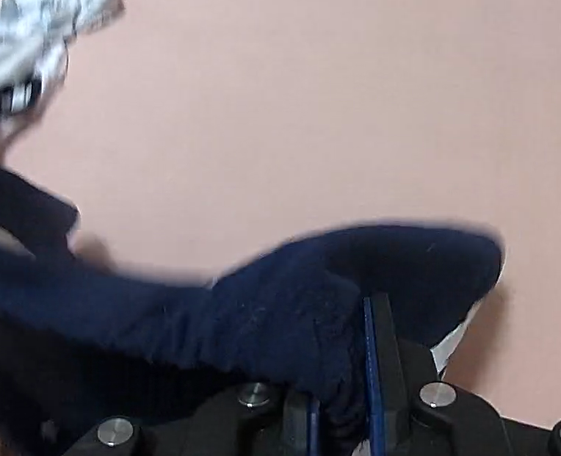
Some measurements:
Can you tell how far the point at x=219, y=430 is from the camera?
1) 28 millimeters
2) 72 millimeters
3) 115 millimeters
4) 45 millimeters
2
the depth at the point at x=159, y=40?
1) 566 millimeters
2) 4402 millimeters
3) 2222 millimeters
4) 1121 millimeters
1
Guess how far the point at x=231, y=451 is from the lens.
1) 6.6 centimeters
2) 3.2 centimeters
1
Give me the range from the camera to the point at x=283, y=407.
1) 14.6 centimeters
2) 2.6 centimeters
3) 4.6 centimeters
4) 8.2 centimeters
4
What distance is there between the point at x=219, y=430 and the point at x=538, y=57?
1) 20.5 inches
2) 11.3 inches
1
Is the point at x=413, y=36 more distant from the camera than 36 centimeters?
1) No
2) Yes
2
